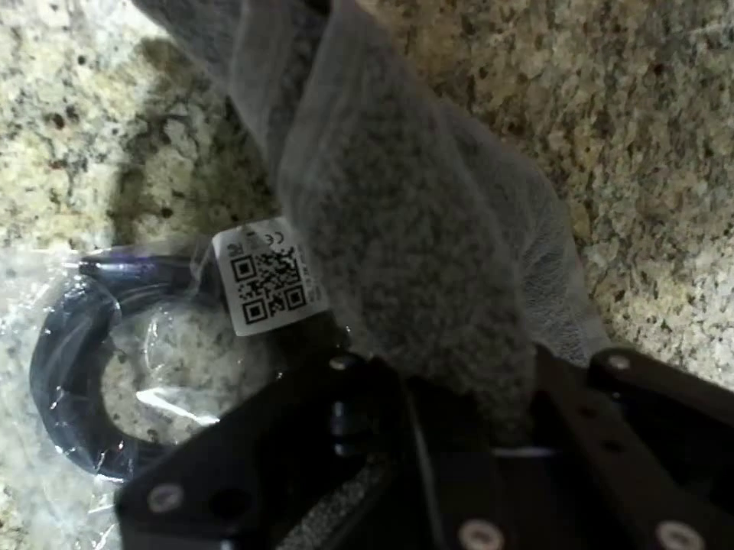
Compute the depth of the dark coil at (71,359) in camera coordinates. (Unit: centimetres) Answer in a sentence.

Along the camera's viewing axis, the dark coil at (71,359) is 24.4 centimetres out.

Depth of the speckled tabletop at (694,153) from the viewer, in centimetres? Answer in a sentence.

From the lens, the speckled tabletop at (694,153) is about 34.5 centimetres away.

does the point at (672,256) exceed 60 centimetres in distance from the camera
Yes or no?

no

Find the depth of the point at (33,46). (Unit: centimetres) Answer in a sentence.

The point at (33,46) has a depth from the camera of 23.2 centimetres.

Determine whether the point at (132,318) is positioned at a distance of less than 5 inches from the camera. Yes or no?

no

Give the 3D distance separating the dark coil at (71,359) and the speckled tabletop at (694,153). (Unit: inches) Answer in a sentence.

distance from the dark coil at (71,359) to the speckled tabletop at (694,153) is roughly 14.2 inches

